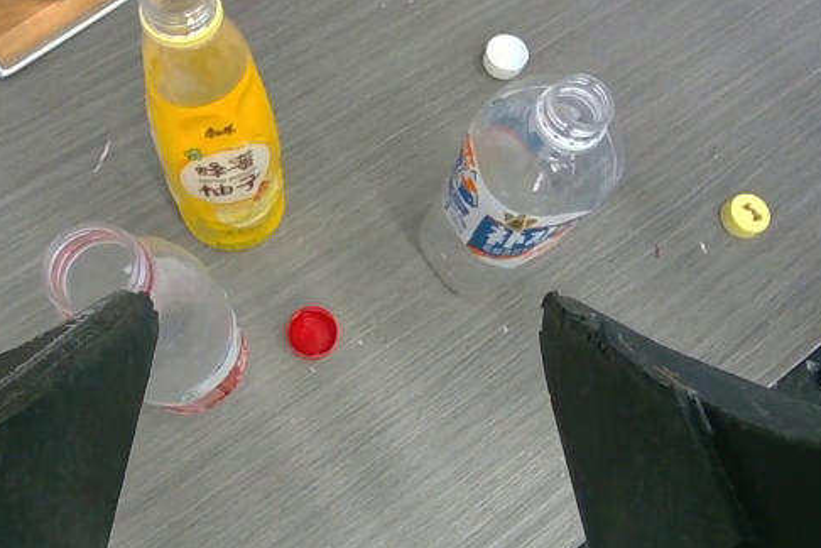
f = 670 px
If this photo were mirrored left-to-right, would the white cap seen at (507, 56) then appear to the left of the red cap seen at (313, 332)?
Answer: yes
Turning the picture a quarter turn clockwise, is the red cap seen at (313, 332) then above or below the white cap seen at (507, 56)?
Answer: above
